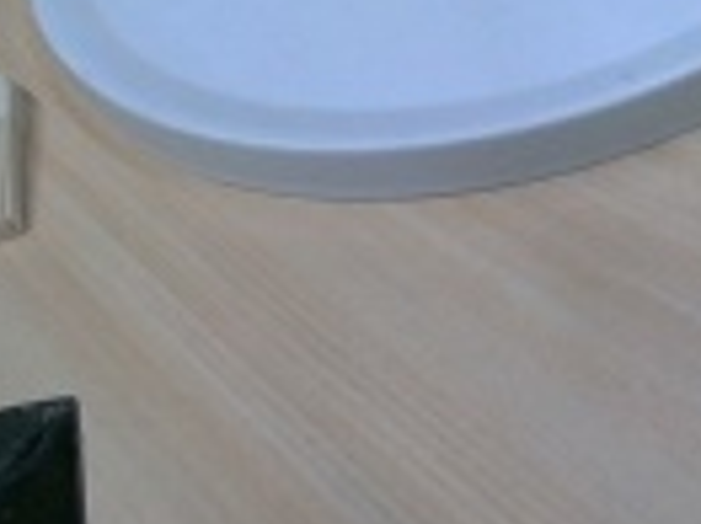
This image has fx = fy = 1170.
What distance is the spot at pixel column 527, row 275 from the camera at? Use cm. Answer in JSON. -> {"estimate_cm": 19.0}
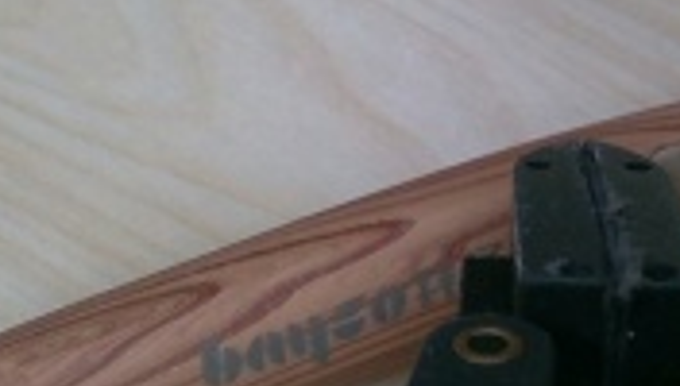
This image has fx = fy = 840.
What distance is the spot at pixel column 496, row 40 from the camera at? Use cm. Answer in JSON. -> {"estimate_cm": 13.6}
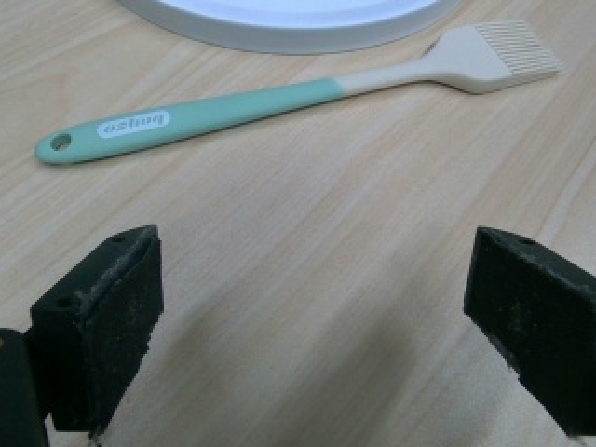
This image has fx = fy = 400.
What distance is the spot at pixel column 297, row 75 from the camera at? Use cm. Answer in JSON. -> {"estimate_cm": 16.0}
